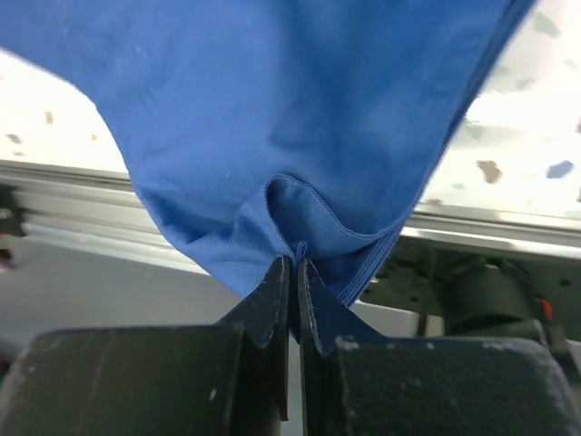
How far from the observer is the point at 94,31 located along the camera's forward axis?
272mm

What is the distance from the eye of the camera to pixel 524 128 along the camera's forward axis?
0.222m

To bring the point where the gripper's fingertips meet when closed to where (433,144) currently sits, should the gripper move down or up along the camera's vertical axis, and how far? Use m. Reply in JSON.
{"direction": "up", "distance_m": 0.065}

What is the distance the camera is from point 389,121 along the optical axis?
0.220 metres

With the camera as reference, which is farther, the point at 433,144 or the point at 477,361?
the point at 433,144

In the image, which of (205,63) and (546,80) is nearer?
(546,80)

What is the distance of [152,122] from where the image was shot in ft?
0.915

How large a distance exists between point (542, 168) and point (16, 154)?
492 mm

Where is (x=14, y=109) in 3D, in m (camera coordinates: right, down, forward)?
(-0.281, -0.113, 0.350)

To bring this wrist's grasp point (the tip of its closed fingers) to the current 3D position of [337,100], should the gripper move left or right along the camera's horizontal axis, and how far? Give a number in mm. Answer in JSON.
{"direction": "right", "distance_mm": 27}

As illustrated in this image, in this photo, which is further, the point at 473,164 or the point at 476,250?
the point at 476,250

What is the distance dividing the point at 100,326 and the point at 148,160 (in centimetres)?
33.9

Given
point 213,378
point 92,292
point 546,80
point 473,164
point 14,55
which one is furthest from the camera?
point 92,292

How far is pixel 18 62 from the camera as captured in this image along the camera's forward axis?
318 mm

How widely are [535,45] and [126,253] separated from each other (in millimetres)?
412

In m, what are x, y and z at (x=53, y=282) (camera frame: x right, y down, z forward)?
(-0.337, 0.080, 0.486)

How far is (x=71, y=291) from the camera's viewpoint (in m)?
0.483

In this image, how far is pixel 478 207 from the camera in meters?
0.255

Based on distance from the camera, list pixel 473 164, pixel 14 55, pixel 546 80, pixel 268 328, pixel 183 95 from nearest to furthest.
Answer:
1. pixel 268 328
2. pixel 546 80
3. pixel 473 164
4. pixel 183 95
5. pixel 14 55

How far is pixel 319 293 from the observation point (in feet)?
0.331

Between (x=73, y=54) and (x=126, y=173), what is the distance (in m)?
0.107

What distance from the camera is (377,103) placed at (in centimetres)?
22.2

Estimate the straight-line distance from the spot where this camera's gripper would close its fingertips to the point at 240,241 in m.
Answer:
0.030

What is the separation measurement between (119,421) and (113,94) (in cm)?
31.5

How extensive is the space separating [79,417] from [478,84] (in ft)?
0.771

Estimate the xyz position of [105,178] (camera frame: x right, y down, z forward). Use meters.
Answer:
(-0.195, -0.046, 0.359)

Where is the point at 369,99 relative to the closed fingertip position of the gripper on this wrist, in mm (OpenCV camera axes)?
(47, -96, 74)
